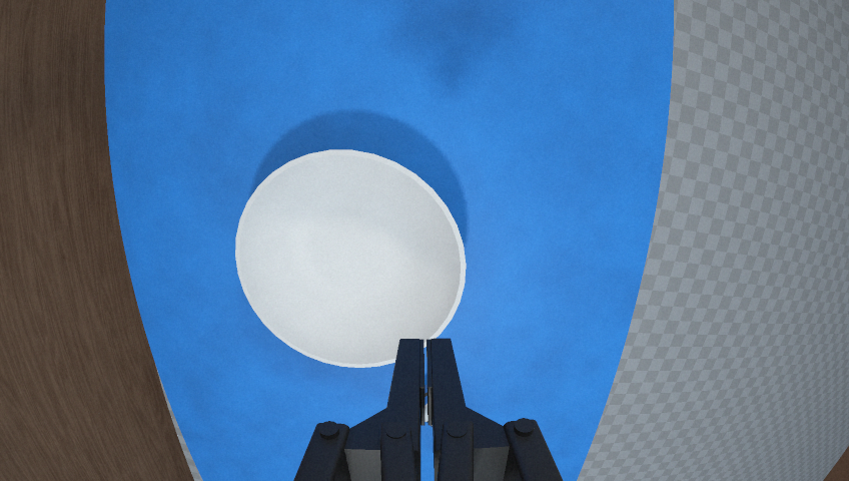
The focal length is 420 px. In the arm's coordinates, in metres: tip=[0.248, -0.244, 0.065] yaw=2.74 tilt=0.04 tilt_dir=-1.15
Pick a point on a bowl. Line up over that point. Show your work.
Bowl: pixel (349, 258)
Where the gripper would land: (430, 225)
Gap right in the picture ≈ -0.053 m
Gap up in the picture ≈ -0.025 m
Picture right, in the arm's axes = (cos(yaw), sin(yaw)) = (cos(2.74), sin(2.74)) = (-0.920, 0.391)
Picture up, in the arm's axes = (-sin(yaw), cos(yaw)) = (-0.391, -0.920)
Move = gap right × picture right + gap up × picture up = -0.053 × (-0.920, 0.391) + (-0.025) × (-0.391, -0.920) = (0.059, 0.002) m
New position = tip + move = (0.248, -0.244) + (0.059, 0.002) = (0.307, -0.242) m
Length of the move = √(0.059² + 0.002²) = 0.059 m
Already lined up (within 0.02 m)? 0.059 ≥ 0.02, so no
